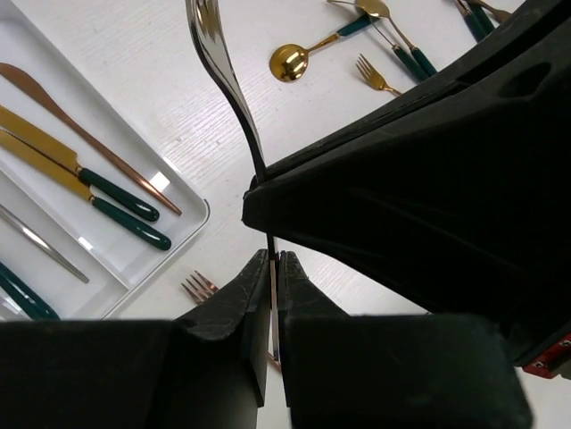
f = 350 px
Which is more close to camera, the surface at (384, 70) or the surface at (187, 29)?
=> surface at (187, 29)
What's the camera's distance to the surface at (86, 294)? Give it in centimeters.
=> 32.2
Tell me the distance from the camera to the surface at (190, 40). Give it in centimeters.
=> 38.0
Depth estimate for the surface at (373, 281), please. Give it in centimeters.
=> 43.5
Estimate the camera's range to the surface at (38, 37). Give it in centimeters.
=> 32.6
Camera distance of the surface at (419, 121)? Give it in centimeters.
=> 7.9
